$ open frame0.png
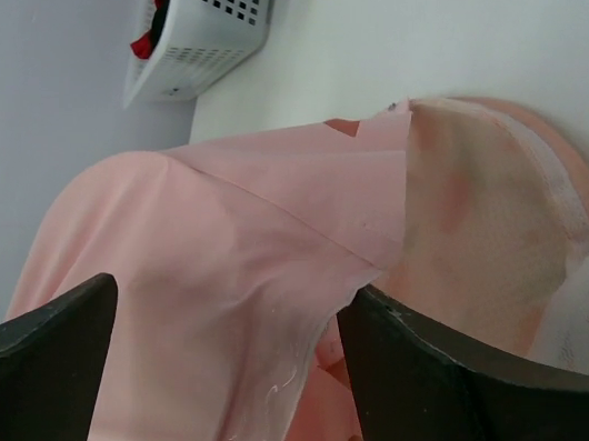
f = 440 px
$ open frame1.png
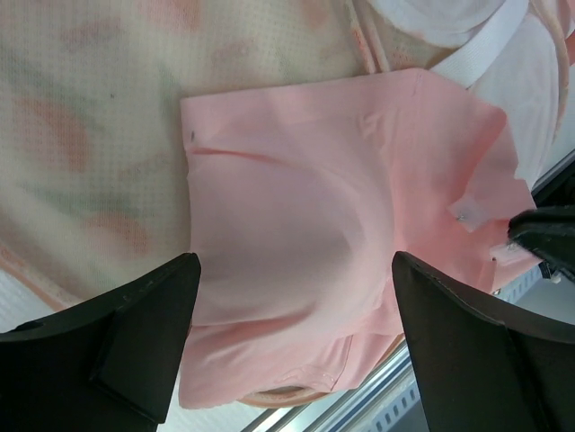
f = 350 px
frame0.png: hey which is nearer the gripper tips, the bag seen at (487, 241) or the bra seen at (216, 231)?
The bra, it's closer.
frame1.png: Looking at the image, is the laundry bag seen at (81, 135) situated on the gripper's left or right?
Left, that's it.
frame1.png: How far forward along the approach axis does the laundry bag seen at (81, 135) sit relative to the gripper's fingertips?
The laundry bag seen at (81, 135) is 30 mm ahead.
